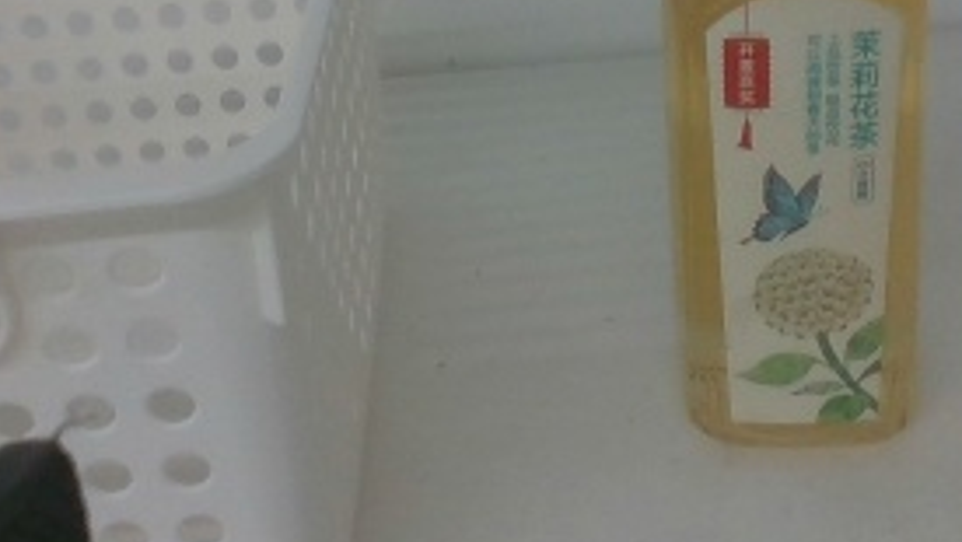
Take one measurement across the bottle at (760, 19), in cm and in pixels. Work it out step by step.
Real size ≈ 5.7 cm
Edge pixels: (666, 19), (925, 19)
Size in the image = 925 - 666 = 259 px
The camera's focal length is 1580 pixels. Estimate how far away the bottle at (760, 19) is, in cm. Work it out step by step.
Depth = focal length * real size / size in the image = 1580 * 5.7 / 259 = 34.8 cm
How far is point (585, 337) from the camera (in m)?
0.464
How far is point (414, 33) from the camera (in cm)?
64.1
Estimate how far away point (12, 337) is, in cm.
27.9
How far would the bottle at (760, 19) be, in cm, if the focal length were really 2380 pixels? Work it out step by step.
Depth = focal length * real size / size in the image = 2380 * 5.7 / 259 = 52.4 cm
